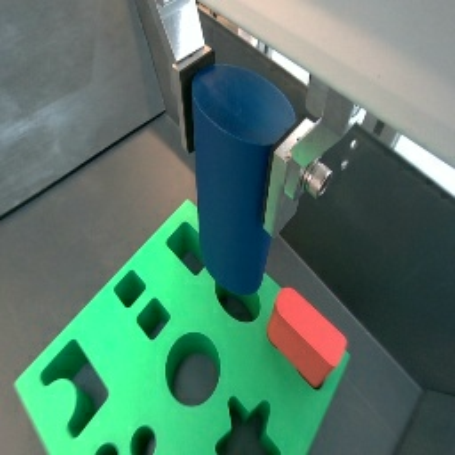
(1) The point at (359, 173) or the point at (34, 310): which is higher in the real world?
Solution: The point at (359, 173)
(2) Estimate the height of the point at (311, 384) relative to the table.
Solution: Approximately 4.9 cm
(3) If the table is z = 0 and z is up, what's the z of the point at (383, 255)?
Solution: Approximately 7.3 cm
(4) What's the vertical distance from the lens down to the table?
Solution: Approximately 32.7 cm
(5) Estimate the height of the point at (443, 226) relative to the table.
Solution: Approximately 12.8 cm
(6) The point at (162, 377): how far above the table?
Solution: Approximately 5.0 cm
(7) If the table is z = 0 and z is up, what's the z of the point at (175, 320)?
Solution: Approximately 4.9 cm
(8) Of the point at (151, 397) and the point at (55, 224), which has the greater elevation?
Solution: The point at (151, 397)
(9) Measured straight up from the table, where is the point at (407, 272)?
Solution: Approximately 7.8 cm
